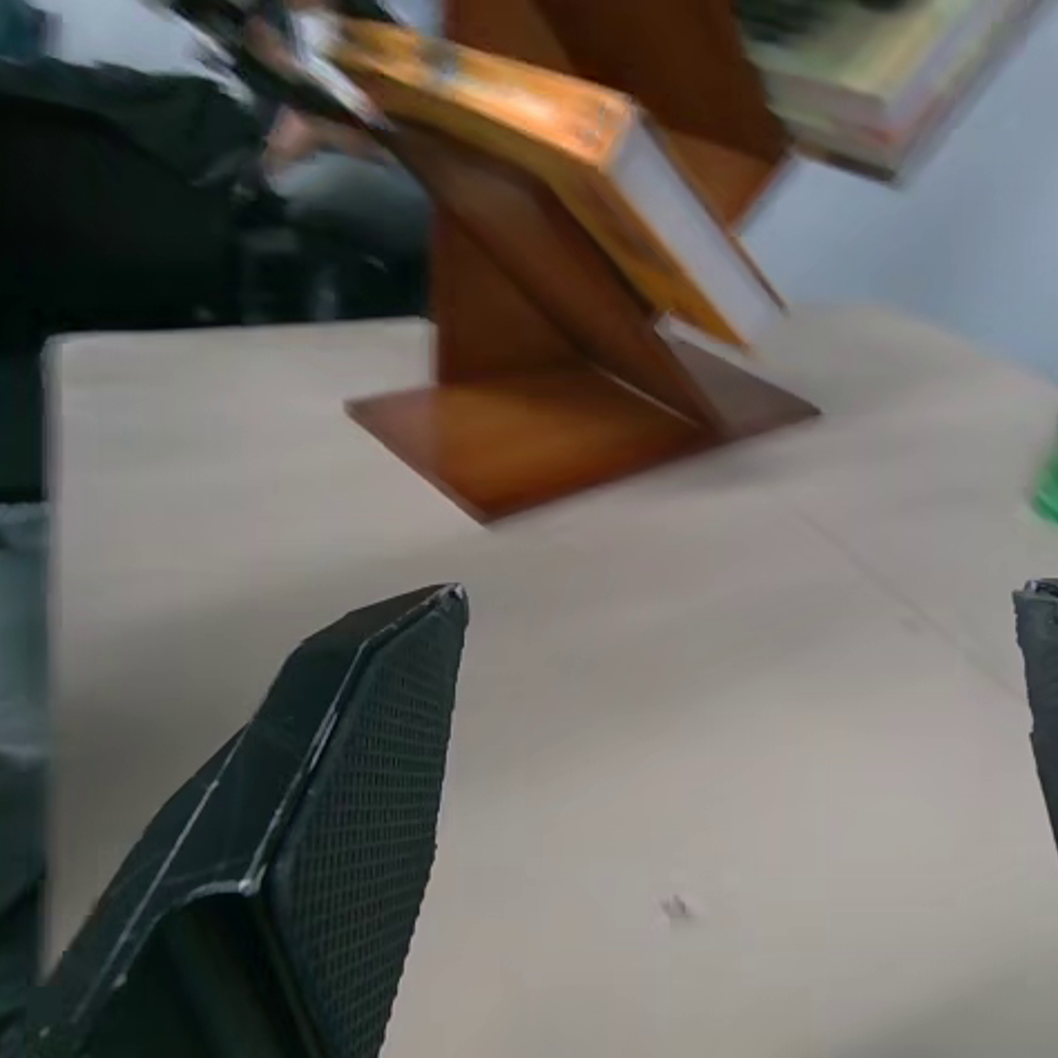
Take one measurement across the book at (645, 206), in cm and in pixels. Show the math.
Real size ~ 21.1 cm
Edges: (416, 35), (781, 308)
Apparent size = sqrt((781 - 416)**2 + (308 - 35)**2) = 456 px
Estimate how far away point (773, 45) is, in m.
0.482
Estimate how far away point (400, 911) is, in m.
0.081
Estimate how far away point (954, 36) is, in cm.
42.4
